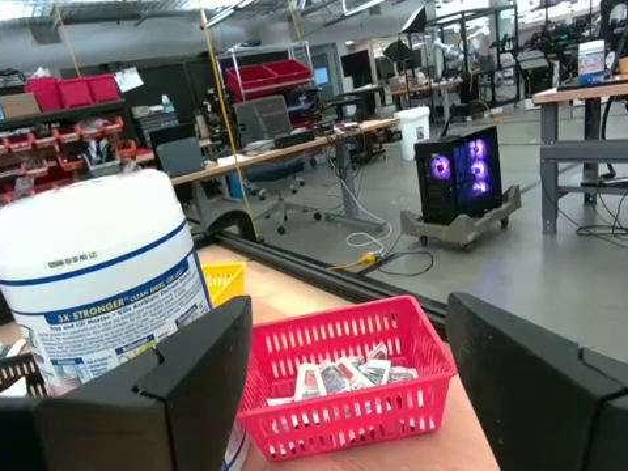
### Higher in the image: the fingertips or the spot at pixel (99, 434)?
the fingertips

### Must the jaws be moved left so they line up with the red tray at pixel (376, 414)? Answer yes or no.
no

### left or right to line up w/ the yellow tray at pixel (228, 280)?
left

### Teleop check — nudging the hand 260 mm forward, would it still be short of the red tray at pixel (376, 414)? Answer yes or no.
no

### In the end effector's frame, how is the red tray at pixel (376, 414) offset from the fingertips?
3.7 cm to the right, 15.3 cm down, 12.6 cm forward

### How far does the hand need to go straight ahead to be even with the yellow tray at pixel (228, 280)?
34.7 cm

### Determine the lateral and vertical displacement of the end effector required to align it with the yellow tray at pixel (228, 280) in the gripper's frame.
10.1 cm to the left, 16.4 cm down

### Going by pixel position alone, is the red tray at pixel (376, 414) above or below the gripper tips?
below

